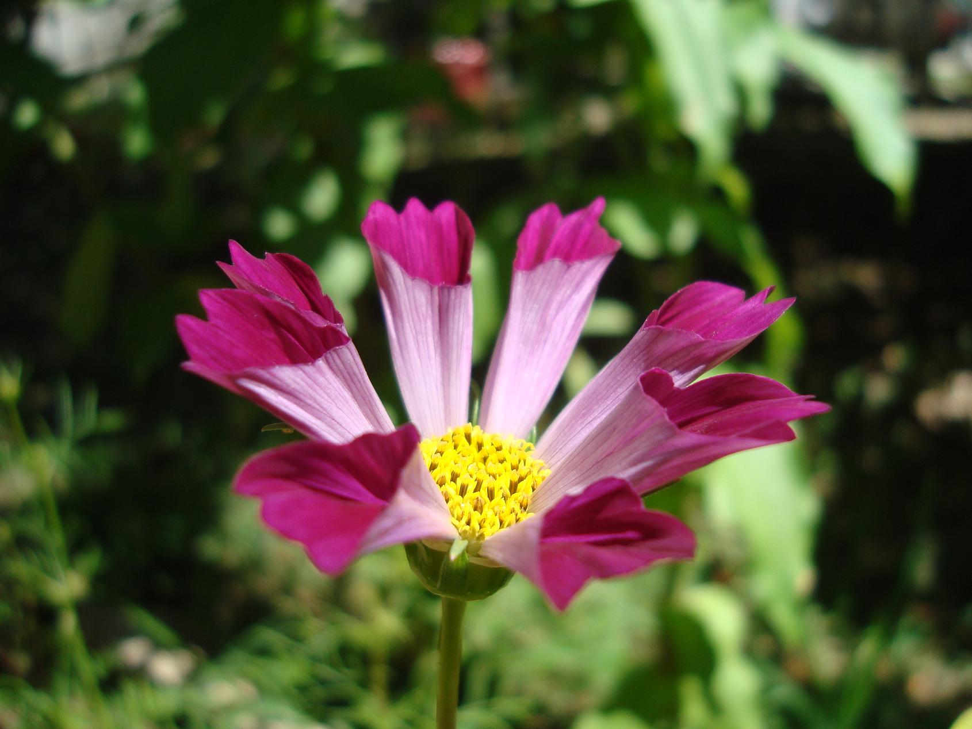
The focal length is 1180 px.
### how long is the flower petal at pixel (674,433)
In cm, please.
3.2 centimetres.

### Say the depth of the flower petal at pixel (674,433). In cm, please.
11.8 centimetres.

